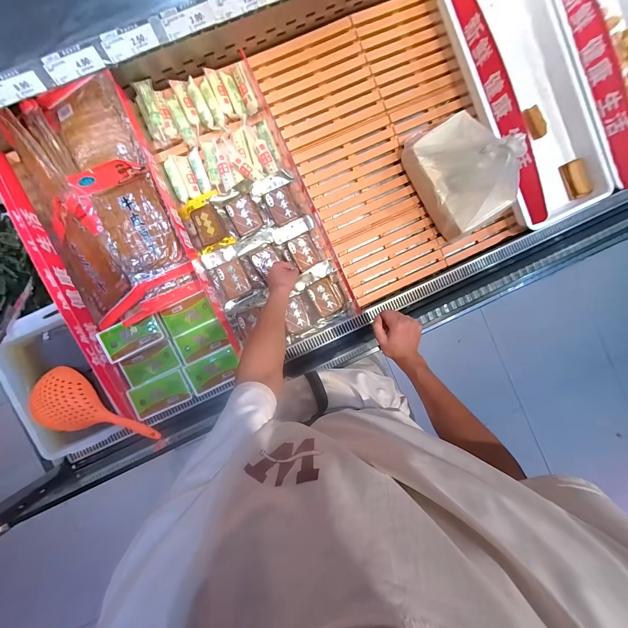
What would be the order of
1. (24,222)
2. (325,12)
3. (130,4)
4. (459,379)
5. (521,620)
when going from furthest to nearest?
(459,379) → (325,12) → (24,222) → (130,4) → (521,620)

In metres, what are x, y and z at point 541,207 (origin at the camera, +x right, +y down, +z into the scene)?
(0.643, -0.302, 0.764)

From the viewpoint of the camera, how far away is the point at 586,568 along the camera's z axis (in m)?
0.19

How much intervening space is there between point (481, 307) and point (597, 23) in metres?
1.10

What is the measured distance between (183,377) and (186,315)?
0.17 meters

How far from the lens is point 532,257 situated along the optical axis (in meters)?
0.81

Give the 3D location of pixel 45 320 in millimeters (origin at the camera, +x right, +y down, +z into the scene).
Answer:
(-703, 16, 707)

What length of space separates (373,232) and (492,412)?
5.010ft

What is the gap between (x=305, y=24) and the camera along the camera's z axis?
0.77 meters

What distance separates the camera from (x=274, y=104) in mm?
810

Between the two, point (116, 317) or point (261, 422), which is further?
point (116, 317)

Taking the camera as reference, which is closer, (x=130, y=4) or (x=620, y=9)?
(x=130, y=4)

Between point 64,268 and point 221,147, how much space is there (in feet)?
1.73

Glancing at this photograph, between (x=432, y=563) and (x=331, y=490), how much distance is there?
7.8cm

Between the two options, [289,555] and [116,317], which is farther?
[116,317]

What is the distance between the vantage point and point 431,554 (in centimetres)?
16.9

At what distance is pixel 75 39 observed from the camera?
517mm

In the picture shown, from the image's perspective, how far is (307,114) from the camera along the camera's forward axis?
0.82 m

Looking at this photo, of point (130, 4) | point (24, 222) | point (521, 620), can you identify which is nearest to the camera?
point (521, 620)

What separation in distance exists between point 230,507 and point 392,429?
0.22 meters

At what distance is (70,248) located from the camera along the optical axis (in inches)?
27.39

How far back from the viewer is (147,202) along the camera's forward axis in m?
0.68

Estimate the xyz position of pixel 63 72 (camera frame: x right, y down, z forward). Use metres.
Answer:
(-0.489, -0.472, 0.527)
